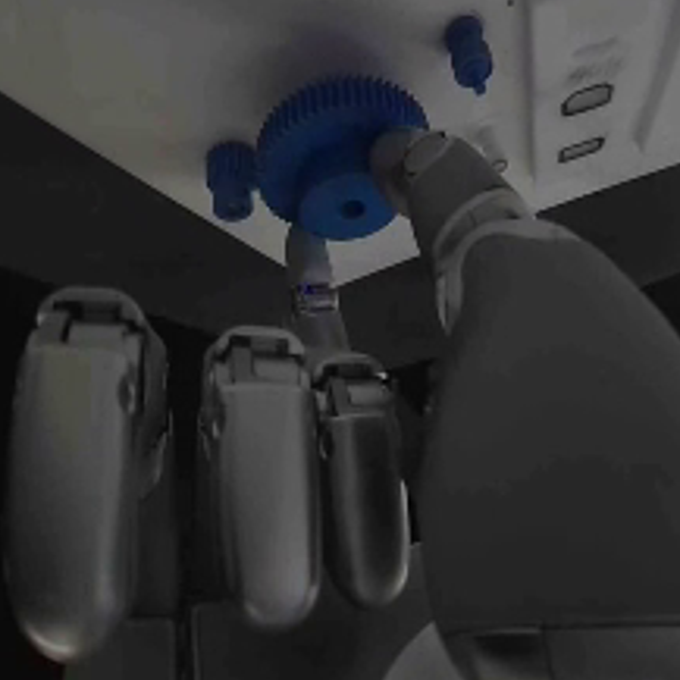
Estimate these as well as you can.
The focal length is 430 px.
Q: Quick one: depth of the blue gear at (333, 139)? Reply in plain English.
A: Looking through the camera, the blue gear at (333, 139) is about 132 mm away.
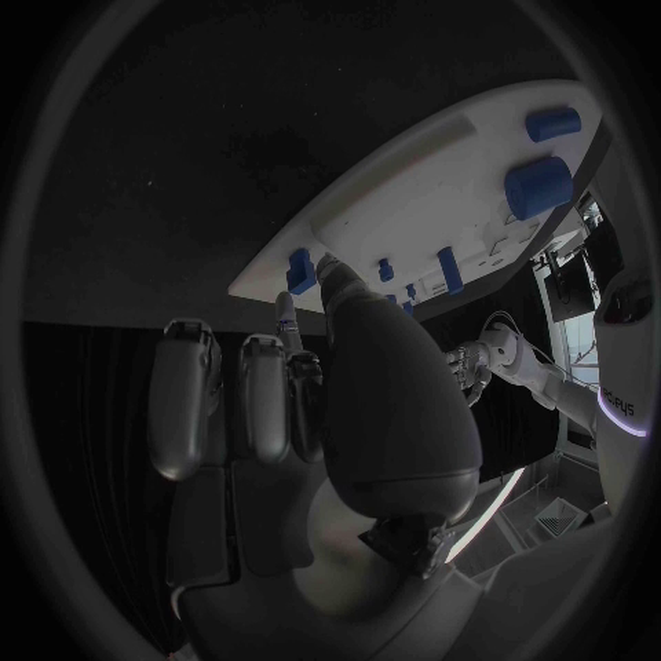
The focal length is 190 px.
Q: Quick one: depth of pixel (475, 248)? Reply in plain English.
A: Looking through the camera, pixel (475, 248) is about 201 mm away.
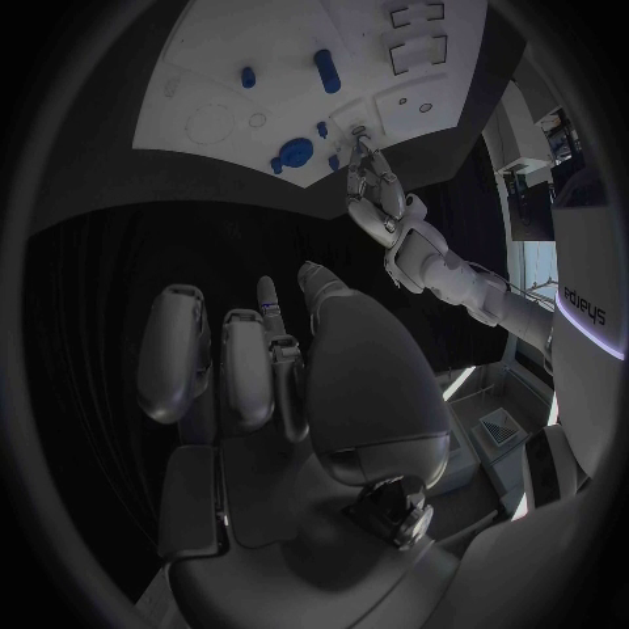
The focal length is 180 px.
Q: Quick one: depth of pixel (250, 134)? Reply in plain English.
A: Looking through the camera, pixel (250, 134) is about 193 mm away.
